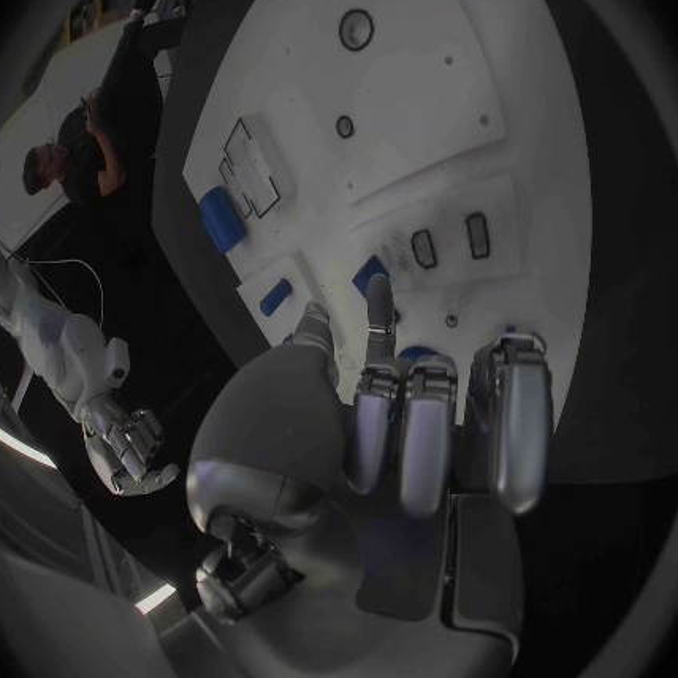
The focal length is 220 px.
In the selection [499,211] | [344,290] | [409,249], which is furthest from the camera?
[344,290]

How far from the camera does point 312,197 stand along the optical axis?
163 mm

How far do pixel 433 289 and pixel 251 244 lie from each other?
0.683 ft

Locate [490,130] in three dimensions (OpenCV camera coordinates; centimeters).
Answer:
(7.5, -8.2, 7.2)

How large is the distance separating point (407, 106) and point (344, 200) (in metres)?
0.071

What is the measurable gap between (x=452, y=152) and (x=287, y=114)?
120 mm

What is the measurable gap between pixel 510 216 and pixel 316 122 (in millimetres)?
132

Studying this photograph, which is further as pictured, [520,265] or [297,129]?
[297,129]

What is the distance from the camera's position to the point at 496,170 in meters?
0.086

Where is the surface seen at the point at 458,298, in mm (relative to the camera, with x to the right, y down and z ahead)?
(88, -24, 145)

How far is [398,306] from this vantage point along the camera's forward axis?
0.182 meters

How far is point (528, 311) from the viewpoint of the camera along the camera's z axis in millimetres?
116

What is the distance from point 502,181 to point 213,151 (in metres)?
0.261

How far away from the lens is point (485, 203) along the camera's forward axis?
9.6cm

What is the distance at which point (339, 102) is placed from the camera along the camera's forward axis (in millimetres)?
105

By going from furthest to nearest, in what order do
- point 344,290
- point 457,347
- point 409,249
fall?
point 344,290 > point 457,347 > point 409,249

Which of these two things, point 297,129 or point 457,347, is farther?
point 457,347

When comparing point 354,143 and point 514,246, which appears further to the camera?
point 354,143

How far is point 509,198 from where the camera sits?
86 mm

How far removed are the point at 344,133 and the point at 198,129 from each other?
18.4cm

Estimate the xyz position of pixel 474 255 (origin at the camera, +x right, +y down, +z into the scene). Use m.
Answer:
(0.084, -0.041, 0.116)

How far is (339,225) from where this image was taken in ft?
0.549

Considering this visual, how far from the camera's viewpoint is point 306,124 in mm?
126
